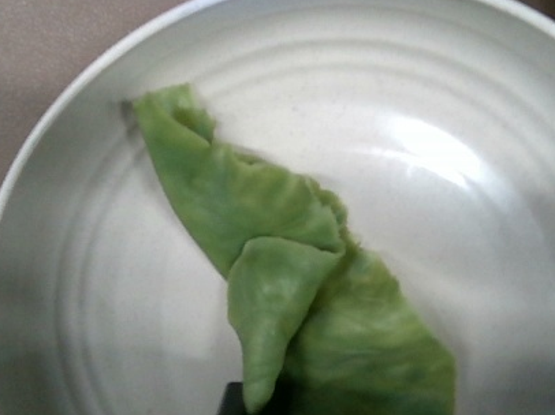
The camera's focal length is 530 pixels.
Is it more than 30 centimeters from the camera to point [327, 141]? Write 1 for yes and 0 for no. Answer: 0
